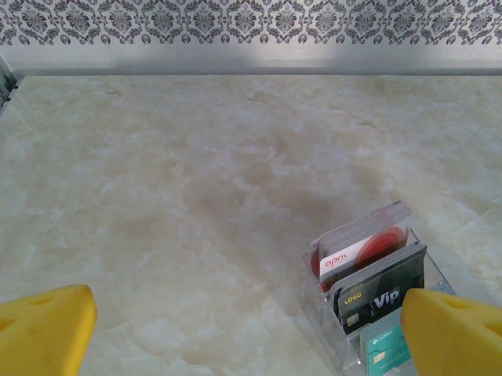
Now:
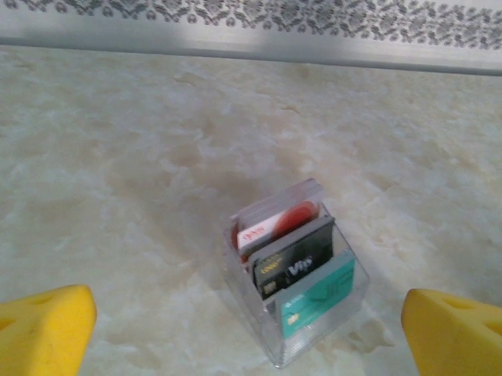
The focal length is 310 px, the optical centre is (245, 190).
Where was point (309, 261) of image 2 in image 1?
[396, 292]
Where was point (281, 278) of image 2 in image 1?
[365, 310]
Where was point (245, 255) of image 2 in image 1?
[326, 283]
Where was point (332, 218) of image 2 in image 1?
[424, 247]
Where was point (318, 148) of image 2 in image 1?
[399, 166]
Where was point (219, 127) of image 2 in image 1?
[292, 145]
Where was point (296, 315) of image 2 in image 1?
[383, 353]
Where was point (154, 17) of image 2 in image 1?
[228, 40]
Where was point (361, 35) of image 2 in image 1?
[446, 41]
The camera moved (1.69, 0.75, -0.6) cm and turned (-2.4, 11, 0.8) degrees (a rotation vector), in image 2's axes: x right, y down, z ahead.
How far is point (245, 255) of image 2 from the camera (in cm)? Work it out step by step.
Match in image 1: (326, 283)
Lens distortion: small
Corrected for the turn = (326, 283) rotated by (2.4, -11, -0.8) degrees = (265, 266)
Shift in x = 265 − 245 = 20 px
Pixels from centre = 265 − 245 = 20 px
Depth = (focal length × move right − pixels from centre × move ahead) / shift = (310 × 1.69 − 20 × (-0.6)) / 20 = (523.9 − (-12)) / 20 = 535.9 / 20 = 26.8 cm
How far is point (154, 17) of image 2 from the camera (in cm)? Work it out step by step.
Match in image 1: (228, 40)
Lens distortion: small
Corrected for the turn = (228, 40) rotated by (2.4, -11, -0.8) degrees = (163, 19)
Shift in x = 163 − 154 = 9 px, too small to triangulate
Estimated depth ≈ 45.3 cm
